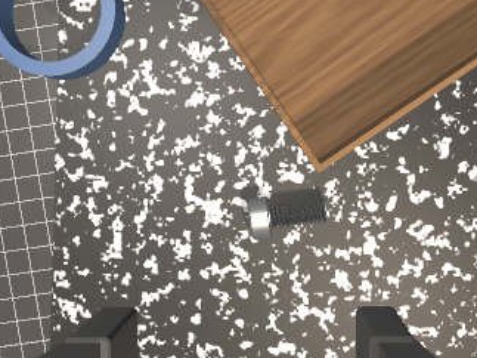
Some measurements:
Lining my fingers up with the bolt takes a sideways move of 0.1 inches right.
